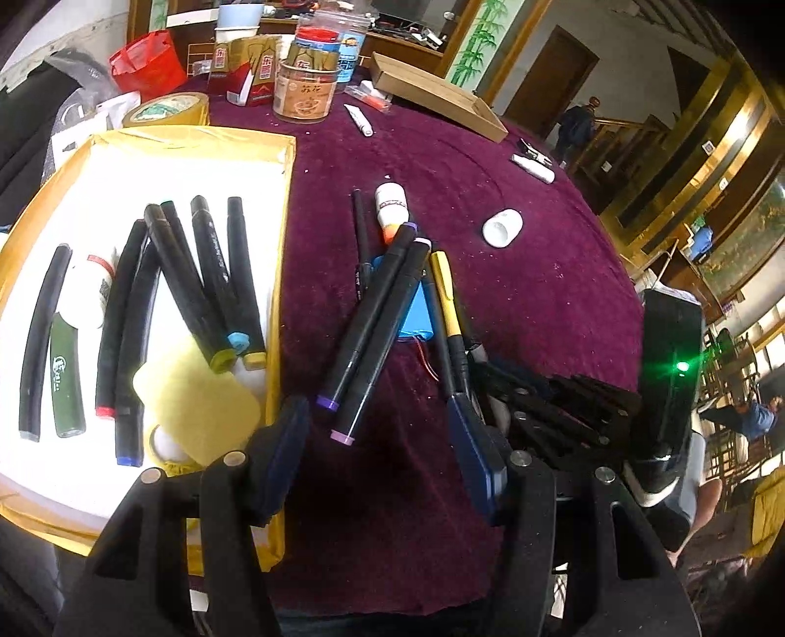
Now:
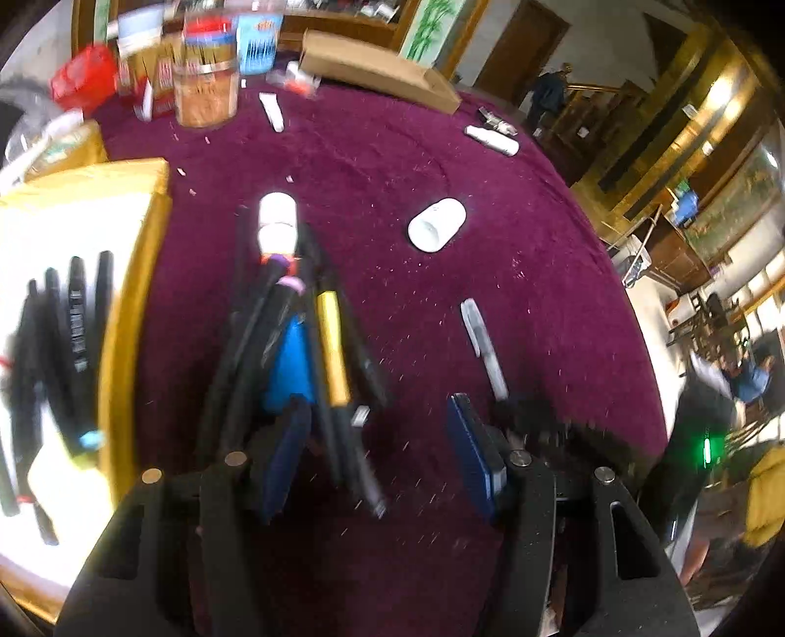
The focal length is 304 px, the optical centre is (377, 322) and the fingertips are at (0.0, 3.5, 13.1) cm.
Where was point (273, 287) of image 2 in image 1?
[411, 244]
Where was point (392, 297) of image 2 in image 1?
[474, 276]
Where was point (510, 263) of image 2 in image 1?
[552, 267]
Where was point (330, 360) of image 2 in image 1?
[447, 305]
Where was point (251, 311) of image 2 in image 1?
[392, 260]
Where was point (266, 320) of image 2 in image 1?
[406, 268]
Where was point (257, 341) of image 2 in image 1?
[401, 281]
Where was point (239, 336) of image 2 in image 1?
[382, 279]
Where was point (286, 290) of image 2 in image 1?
[422, 247]
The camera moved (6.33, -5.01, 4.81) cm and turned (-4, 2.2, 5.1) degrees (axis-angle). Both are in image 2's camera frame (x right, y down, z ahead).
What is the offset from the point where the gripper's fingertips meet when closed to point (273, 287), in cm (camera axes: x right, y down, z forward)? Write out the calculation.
Match in image 1: (411, 244)
Lens distortion: small
Without the rotation = (411, 244) rotated by (4, -2.2, -5.1) degrees = (392, 219)
Shift in x = 392 - 273 = 119 px
Pixels from centre = 392 - 377 = 15 px
Depth = (focal length × move right - pixels from centre × move ahead) / shift = (304 × 6.33 - 15 × 4.81) / 119 = (1924.32 - 72.15) / 119 = 1852.17 / 119 = 15.6 cm
Right of the camera ≈ -5.6 cm
Down from the camera ≈ -1.8 cm
From the fingertips = (right, down, depth) - fingertips = (-5.6, -1.8, 15.6) - (0.0, 3.5, 13.1) = (-5.6, -5.3, 2.5) cm
Between the fingers? no
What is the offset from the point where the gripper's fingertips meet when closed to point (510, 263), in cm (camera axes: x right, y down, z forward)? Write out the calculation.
Match in image 1: (552, 267)
Lens distortion: too large to triangulate
Depth ≈ 28.6 cm
Right of the camera ≈ 13.6 cm
Down from the camera ≈ -6.0 cm
From the fingertips = (right, down, depth) - fingertips = (13.6, -6.0, 28.6) - (0.0, 3.5, 13.1) = (13.6, -9.5, 15.5) cm
Between the fingers? no
